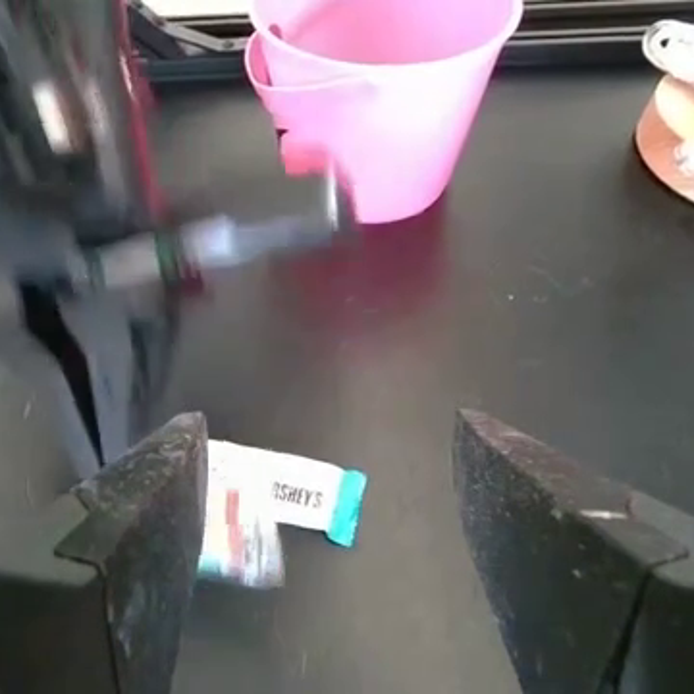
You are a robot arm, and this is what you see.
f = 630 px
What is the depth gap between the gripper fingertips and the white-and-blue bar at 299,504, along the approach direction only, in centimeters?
14.4
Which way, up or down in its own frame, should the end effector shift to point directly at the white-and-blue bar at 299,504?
down
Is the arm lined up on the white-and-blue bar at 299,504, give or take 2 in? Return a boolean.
false
